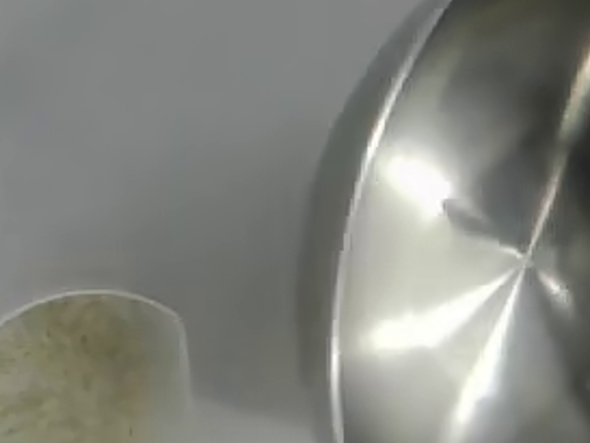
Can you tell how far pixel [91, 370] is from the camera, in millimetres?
343
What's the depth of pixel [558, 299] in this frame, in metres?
0.353
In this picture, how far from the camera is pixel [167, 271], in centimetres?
35.2
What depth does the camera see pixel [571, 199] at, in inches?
13.7
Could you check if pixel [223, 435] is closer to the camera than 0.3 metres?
nope
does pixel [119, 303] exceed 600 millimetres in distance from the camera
nope
